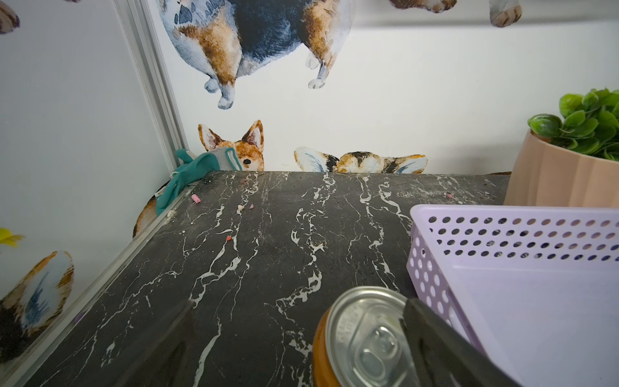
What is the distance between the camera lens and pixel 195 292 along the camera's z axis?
0.248 m

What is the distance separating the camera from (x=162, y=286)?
25.4cm

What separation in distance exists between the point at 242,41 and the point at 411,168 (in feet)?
1.381

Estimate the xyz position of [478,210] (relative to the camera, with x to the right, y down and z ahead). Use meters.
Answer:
(0.186, 0.022, 0.229)

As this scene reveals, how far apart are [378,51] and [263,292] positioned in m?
0.409

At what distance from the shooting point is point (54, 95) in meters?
0.265

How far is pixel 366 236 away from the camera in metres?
0.315

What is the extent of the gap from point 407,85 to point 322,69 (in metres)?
0.163

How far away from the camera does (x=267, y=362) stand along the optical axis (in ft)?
0.626

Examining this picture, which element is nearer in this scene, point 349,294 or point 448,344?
point 448,344

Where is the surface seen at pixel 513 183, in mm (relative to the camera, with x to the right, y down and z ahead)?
(310, -7, 319)

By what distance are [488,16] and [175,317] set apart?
1.777 feet

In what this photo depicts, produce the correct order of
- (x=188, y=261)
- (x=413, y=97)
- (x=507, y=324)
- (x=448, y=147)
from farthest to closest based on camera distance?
(x=448, y=147)
(x=413, y=97)
(x=188, y=261)
(x=507, y=324)

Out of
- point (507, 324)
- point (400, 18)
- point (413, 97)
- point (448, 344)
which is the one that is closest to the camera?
point (448, 344)

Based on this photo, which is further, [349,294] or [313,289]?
[313,289]

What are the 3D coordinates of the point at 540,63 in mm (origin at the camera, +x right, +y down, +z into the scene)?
(417, -205, 379)

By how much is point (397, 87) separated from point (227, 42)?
1.058ft

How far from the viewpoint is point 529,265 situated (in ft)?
0.841

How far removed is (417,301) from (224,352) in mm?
189

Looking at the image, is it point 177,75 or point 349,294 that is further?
point 177,75

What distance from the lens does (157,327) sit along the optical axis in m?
0.071

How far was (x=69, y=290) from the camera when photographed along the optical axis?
0.934 ft

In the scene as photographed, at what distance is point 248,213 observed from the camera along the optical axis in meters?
0.365
